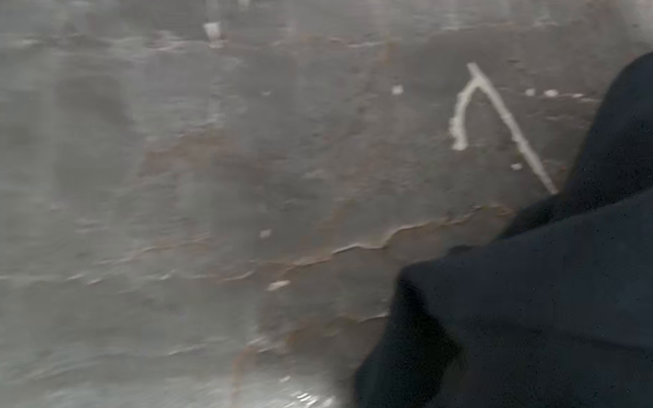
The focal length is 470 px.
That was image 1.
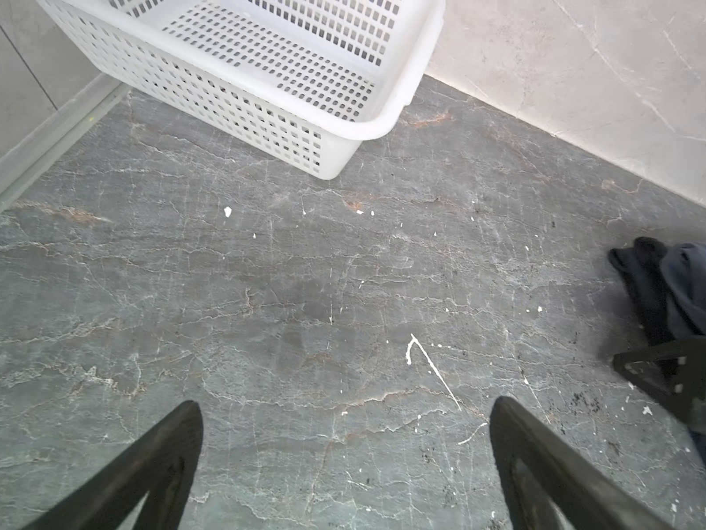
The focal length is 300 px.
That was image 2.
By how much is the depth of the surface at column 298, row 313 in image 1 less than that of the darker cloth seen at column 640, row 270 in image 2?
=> 228 millimetres
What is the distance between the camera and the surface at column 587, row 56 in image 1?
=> 148 millimetres
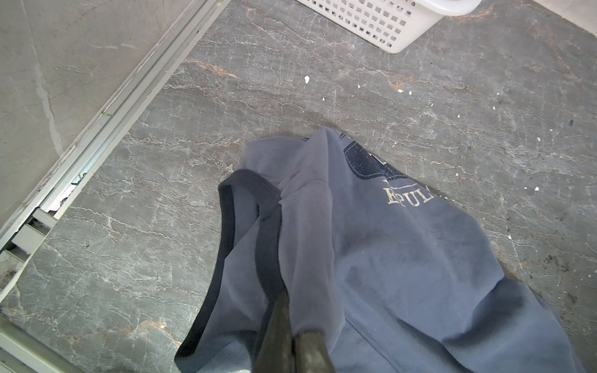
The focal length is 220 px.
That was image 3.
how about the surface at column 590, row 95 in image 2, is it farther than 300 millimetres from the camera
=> yes
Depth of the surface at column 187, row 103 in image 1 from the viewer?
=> 144 millimetres
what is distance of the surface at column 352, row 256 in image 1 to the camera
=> 143 millimetres
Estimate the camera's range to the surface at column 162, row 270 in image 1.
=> 141 millimetres
